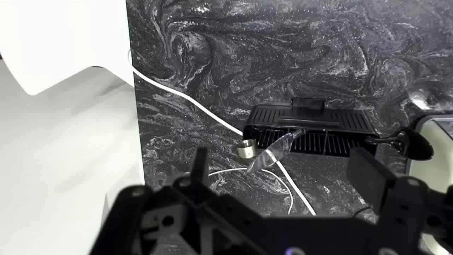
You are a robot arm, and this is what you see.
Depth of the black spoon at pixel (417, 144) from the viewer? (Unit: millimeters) 431 mm
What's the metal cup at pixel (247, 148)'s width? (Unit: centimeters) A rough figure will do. 4 cm
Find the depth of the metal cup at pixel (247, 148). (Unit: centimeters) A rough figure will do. 50 cm
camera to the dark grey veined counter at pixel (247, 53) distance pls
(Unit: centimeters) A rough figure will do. 58 cm
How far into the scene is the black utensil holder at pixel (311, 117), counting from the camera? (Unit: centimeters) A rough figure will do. 54 cm
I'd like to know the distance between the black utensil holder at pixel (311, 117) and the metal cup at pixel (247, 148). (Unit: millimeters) 156 mm
